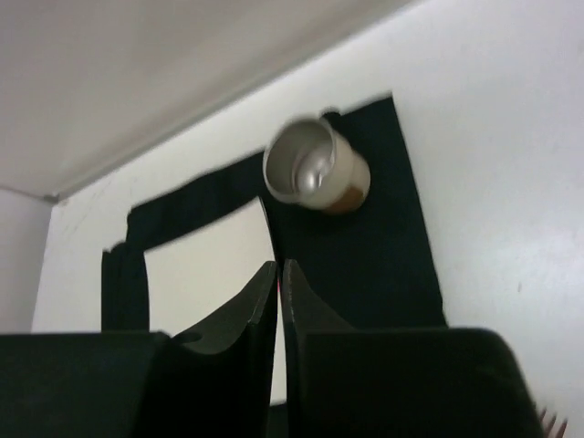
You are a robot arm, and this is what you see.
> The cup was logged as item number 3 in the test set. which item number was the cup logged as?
The cup was logged as item number 3.
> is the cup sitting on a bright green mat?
No, the mat is black.
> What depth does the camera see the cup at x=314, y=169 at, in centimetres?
34.1
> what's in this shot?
A dark gripper over a pale surface, with a light-coloured cup and a flat white square on black material.
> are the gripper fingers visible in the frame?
Yes, the dark fingers show at the bottom.
